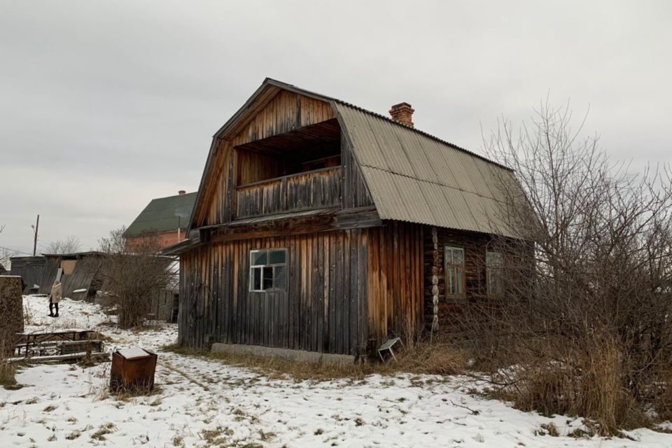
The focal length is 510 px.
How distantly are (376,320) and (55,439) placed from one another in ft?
21.5

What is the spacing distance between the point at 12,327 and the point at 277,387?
238 inches

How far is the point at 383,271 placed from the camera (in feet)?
37.6

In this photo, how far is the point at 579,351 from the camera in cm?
686

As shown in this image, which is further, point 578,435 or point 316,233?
point 316,233

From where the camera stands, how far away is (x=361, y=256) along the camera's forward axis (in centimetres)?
1123

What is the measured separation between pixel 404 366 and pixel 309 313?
281 centimetres

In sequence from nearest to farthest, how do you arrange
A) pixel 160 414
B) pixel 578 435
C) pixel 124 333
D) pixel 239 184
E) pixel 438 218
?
pixel 578 435 → pixel 160 414 → pixel 438 218 → pixel 239 184 → pixel 124 333

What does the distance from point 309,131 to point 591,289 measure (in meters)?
8.01

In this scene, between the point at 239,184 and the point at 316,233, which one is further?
the point at 239,184

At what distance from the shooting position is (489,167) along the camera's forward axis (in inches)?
669

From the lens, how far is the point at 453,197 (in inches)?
523

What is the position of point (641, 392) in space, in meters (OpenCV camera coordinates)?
(4.12, 2.27, 6.93)

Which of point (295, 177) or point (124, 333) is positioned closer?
point (295, 177)

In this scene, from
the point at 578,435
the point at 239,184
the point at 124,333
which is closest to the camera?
the point at 578,435

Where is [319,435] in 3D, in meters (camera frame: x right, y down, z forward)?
(-0.21, 2.65, 6.44)

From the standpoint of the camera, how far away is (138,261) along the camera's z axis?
2198 centimetres

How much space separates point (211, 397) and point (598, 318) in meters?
6.08

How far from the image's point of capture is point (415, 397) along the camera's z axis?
8211 millimetres

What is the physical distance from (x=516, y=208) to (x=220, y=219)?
343 inches

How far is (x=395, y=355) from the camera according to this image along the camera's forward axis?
10922mm

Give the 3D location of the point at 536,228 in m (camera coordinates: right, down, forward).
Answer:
(3.41, 0.08, 8.75)

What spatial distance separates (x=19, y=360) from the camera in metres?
10.6
